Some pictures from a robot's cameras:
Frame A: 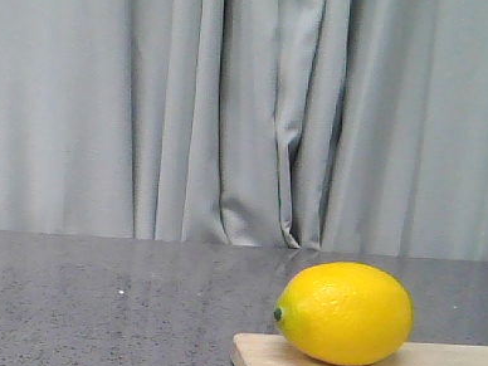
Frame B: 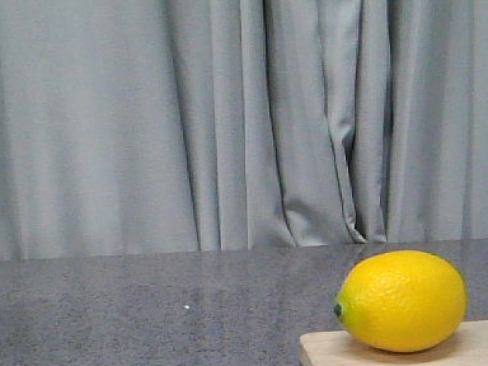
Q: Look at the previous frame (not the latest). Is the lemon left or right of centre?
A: right
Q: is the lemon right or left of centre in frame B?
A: right
